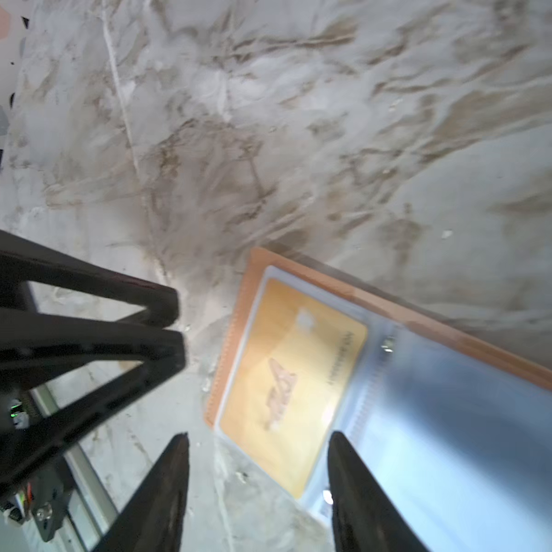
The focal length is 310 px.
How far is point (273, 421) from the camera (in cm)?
15.6
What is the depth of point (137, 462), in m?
0.229
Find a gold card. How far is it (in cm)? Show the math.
Pixel: (306, 342)
Edge pixels: (256, 461), (319, 301)
Apparent span = √((319 − 256)² + (461 − 301)²) = 172 px
Actual span ≈ 8.5 cm
Distance = focal length × actual span ÷ apparent span = 310 × 8.5 ÷ 172 = 15.3 cm
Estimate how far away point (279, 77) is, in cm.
17.2
